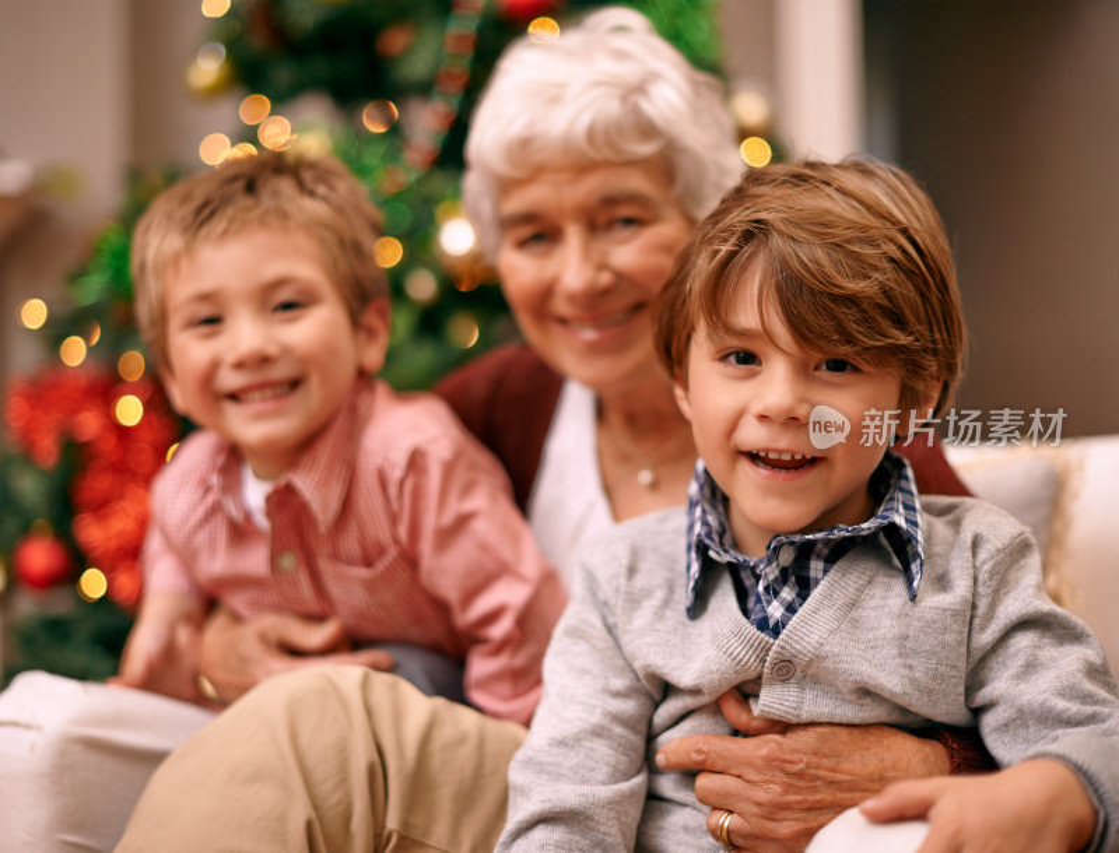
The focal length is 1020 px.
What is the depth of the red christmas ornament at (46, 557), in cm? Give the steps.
Endpoints: (13, 561), (72, 561)
True size ≈ 13.6 cm
Apparent size = 72 - 13 = 59 px
Depth = focal length · true size / apparent size = 1020 · 13.6 / 59 = 235.1 cm
